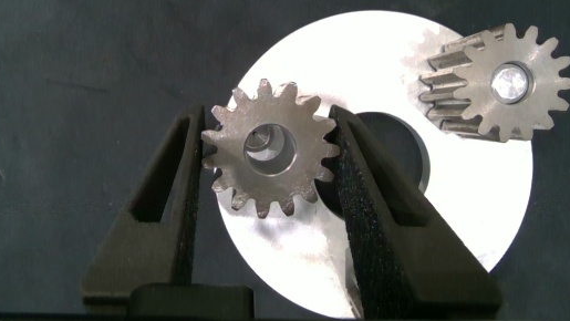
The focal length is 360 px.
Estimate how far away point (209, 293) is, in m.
0.061
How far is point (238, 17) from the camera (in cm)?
16.2
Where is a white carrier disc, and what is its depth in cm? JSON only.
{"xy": [464, 209], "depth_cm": 15.5}
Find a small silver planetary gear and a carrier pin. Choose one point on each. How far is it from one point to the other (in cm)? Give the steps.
Small silver planetary gear: at (271, 149), depth ≈ 11.7 cm
Carrier pin: at (510, 82), depth ≈ 13.0 cm
Offset in the image plane ≈ 9.2 cm
Depth offset = 13.0 − 11.7 = 1.3 cm
Distance = √(offset in the image plane² + depth offset²) = √(9.2² + 1.3²) = 9.3 cm
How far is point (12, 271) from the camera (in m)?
0.172
